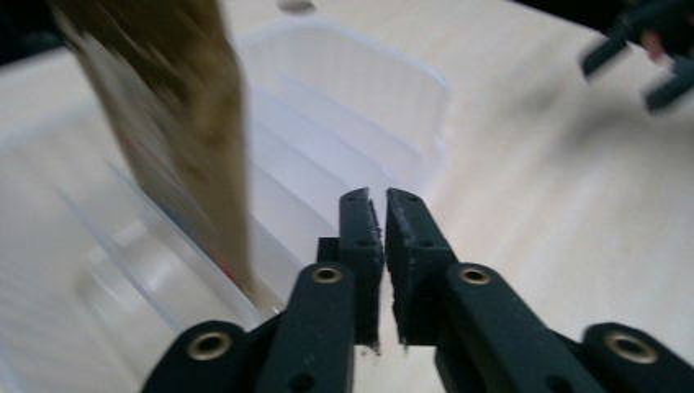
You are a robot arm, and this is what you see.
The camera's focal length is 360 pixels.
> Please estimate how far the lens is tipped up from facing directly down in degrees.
39
